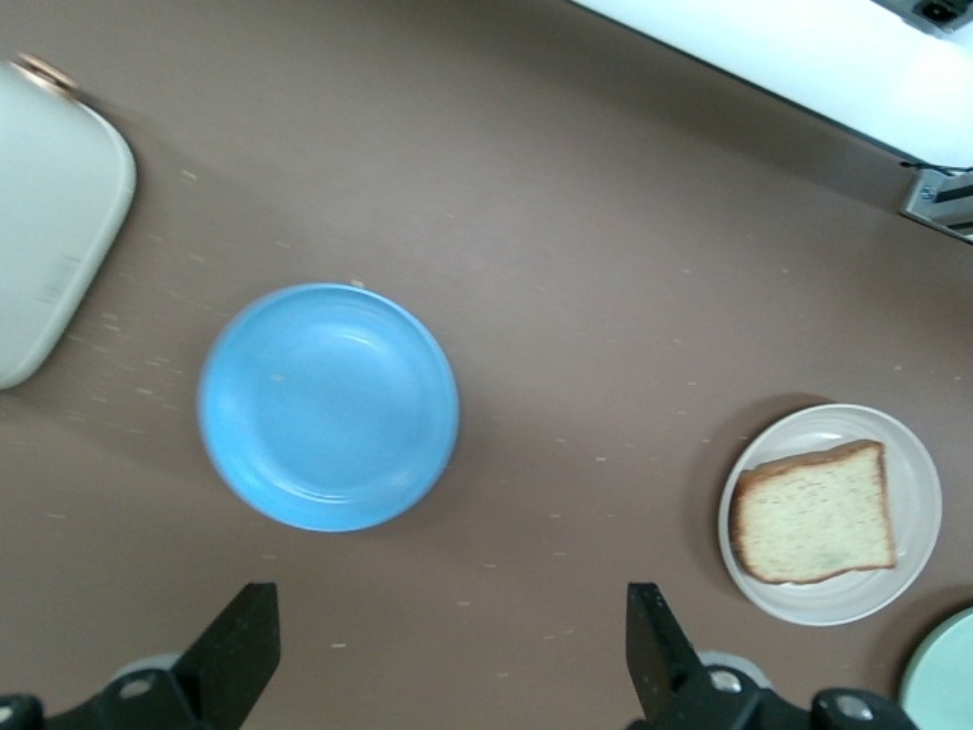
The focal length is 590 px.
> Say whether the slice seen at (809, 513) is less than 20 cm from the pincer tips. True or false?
false
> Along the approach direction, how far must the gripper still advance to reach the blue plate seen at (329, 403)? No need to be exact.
Around 0.32 m forward.
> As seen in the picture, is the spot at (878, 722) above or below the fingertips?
The spot at (878, 722) appears below the fingertips in the picture.
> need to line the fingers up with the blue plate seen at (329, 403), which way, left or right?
left
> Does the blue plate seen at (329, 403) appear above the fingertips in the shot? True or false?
True.
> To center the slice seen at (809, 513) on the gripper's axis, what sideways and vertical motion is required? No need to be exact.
Go 0.28 m right and 0.09 m down.
